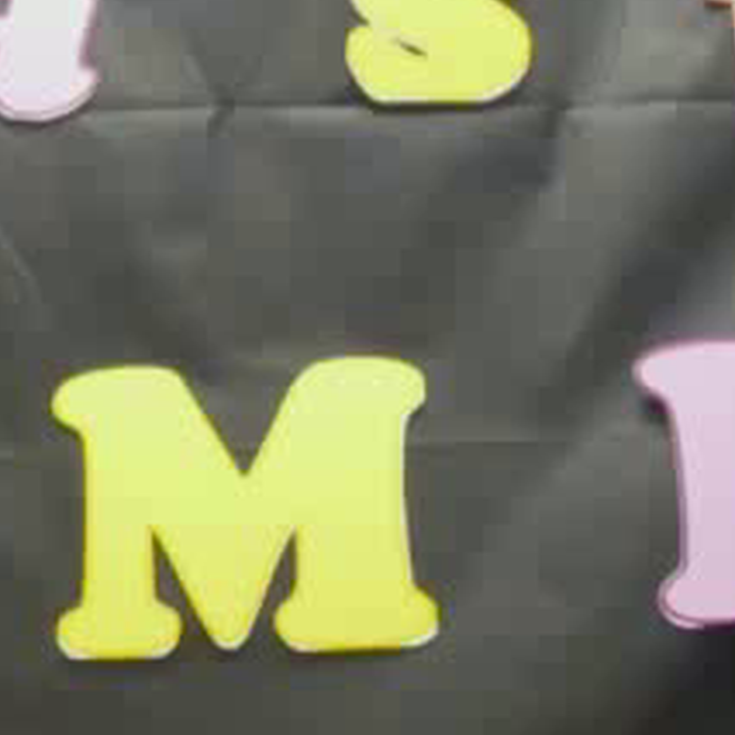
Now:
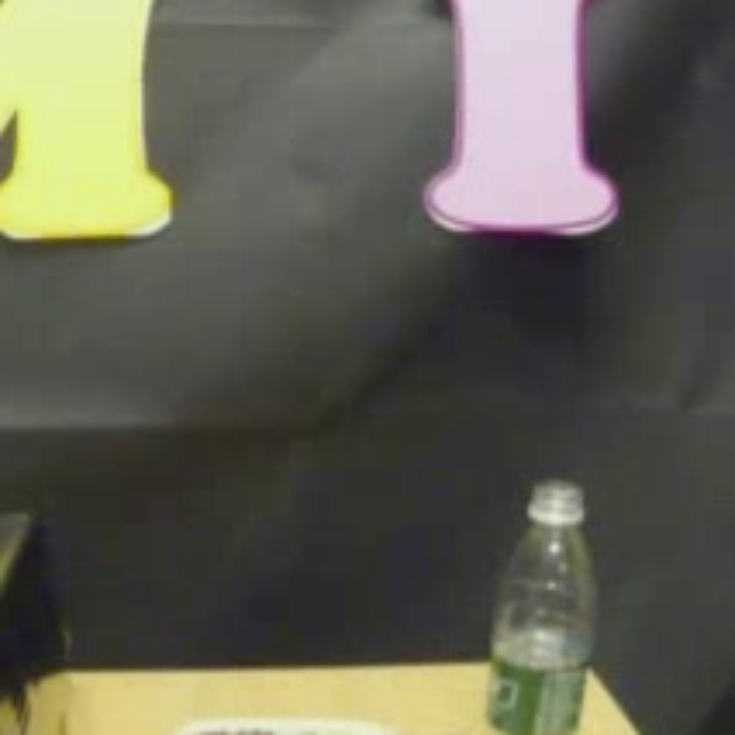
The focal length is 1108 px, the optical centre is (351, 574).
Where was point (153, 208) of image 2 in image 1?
[422, 622]
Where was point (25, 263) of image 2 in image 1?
[310, 671]
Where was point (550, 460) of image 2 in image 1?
out of view
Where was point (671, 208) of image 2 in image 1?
out of view
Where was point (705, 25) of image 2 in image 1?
out of view
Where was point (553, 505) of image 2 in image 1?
out of view
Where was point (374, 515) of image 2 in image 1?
out of view
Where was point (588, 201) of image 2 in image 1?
out of view
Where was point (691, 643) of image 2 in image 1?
out of view
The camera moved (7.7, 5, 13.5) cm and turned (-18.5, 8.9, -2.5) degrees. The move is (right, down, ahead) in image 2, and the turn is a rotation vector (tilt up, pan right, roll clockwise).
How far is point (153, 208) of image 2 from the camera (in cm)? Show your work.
In image 1: (422, 622)
Lens distortion: too large to triangulate
Depth ≈ 85.4 cm
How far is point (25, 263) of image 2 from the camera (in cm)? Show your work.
In image 1: (310, 671)
Lens distortion: too large to triangulate
Depth ≈ 84.8 cm
